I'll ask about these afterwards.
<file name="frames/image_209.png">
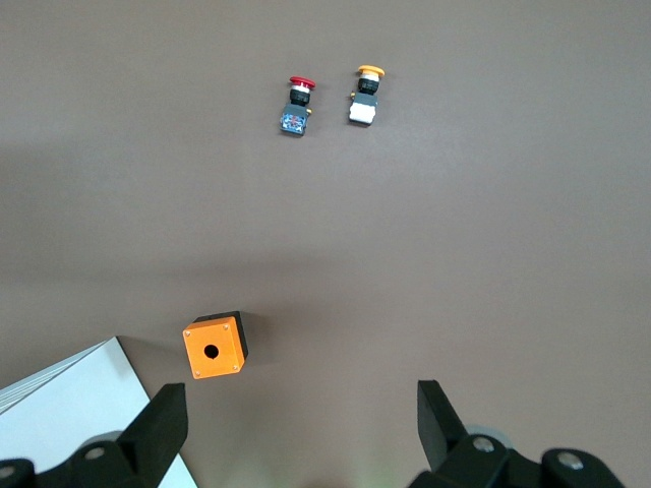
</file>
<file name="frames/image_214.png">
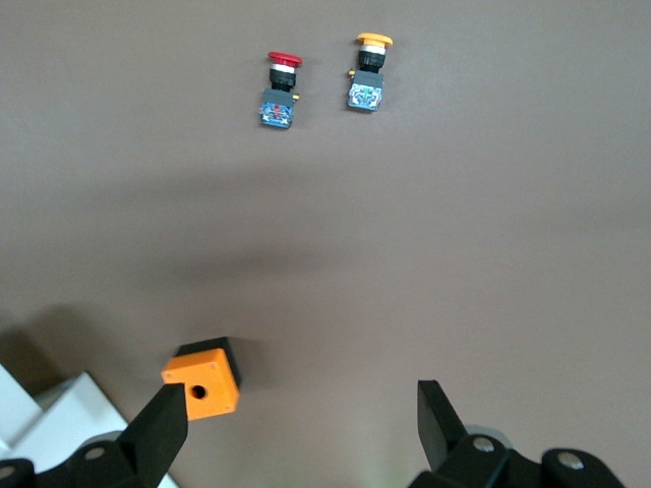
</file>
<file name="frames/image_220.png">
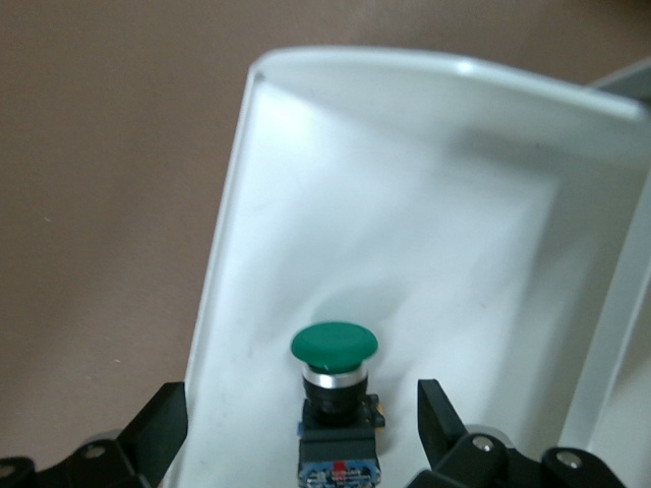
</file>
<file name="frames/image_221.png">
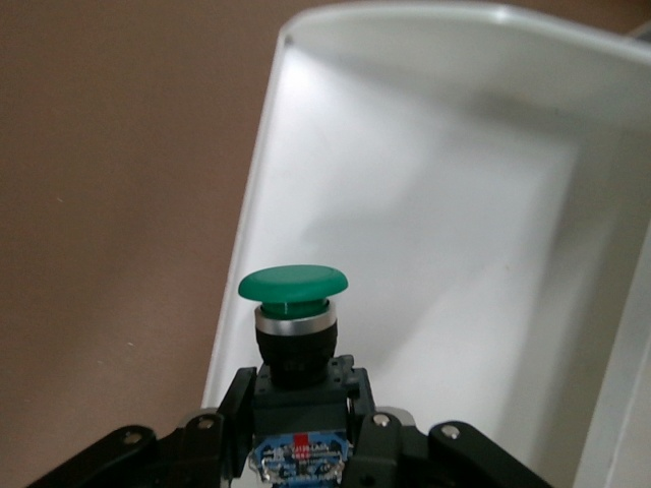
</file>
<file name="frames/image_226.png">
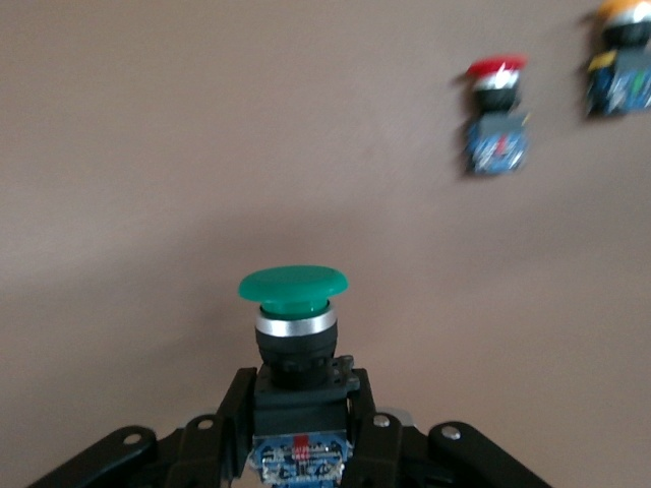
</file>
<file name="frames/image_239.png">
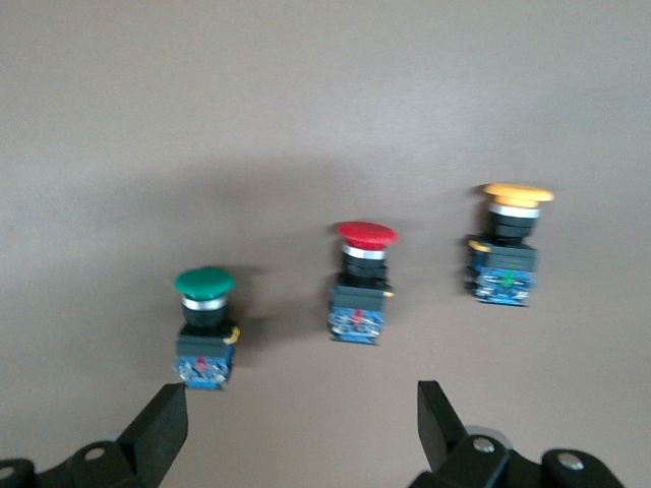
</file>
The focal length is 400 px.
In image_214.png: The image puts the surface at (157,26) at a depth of 17.0 inches.
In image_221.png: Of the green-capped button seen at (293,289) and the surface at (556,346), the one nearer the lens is the green-capped button seen at (293,289).
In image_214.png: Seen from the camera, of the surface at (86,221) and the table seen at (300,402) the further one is the table seen at (300,402).
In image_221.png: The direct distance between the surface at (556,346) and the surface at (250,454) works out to 6.9 inches.
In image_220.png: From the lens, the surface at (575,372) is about 8.1 inches away.
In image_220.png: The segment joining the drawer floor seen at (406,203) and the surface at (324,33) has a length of 5.4 inches.
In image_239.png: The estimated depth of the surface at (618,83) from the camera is 10.1 inches.
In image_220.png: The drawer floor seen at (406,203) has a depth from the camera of 8.3 inches.
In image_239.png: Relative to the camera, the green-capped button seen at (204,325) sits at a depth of 10.3 inches.
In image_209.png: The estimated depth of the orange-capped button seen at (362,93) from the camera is 22.2 inches.
